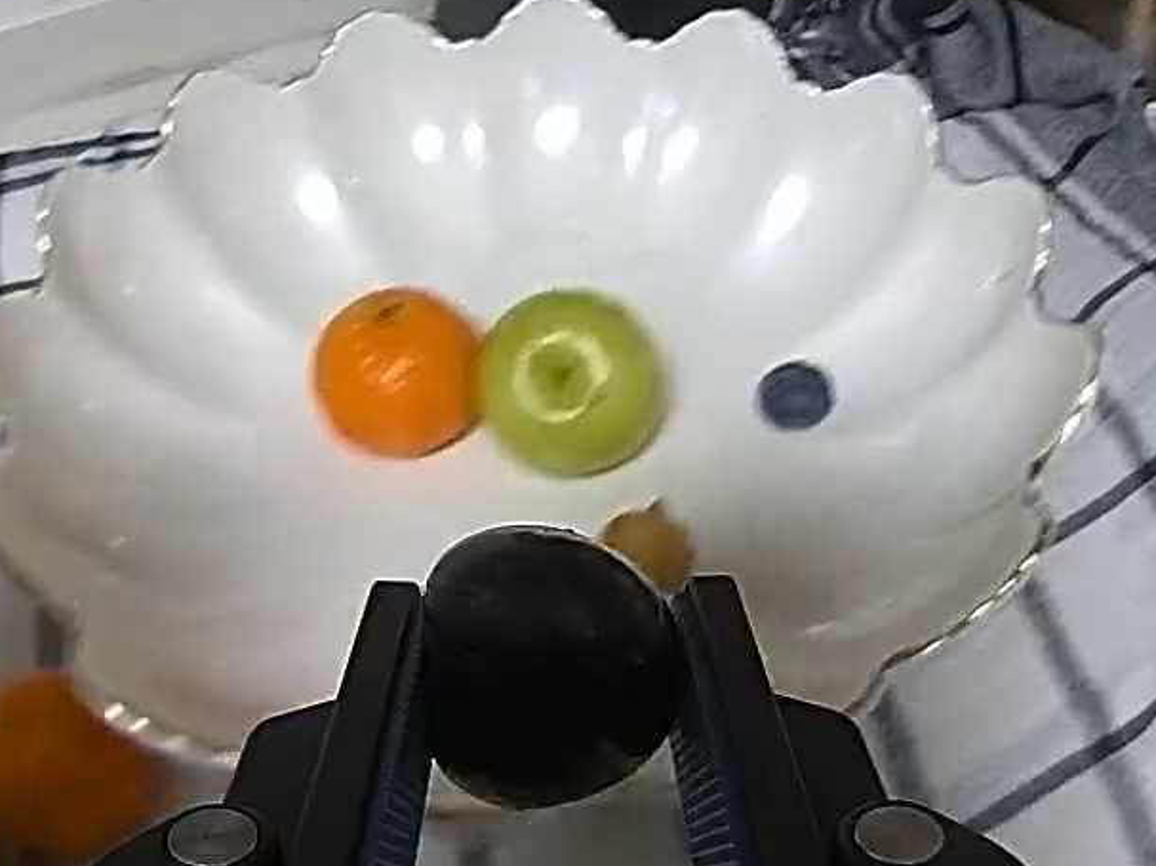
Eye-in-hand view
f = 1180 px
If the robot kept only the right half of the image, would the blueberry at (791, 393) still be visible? yes
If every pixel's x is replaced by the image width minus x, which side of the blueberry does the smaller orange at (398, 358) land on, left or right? right
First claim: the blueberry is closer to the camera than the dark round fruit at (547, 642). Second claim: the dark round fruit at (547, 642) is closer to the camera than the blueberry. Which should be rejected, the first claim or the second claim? the first claim
